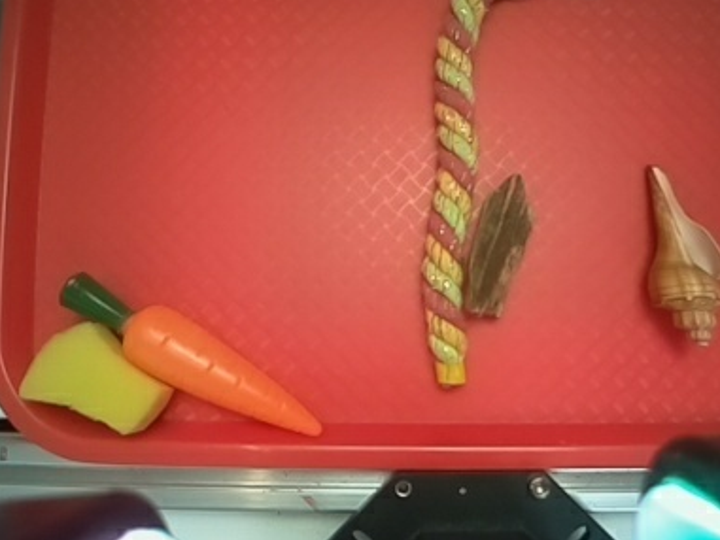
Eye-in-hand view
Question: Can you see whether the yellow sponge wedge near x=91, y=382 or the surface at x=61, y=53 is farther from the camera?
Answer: the surface at x=61, y=53

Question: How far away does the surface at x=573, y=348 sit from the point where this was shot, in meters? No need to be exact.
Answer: 0.28 m

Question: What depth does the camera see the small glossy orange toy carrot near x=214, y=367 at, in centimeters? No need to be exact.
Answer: 27 cm

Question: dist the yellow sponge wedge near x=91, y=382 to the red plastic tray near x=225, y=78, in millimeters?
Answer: 154 mm

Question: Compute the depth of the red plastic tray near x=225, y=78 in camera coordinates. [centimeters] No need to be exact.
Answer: 31 cm

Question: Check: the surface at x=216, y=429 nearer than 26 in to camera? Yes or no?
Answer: yes

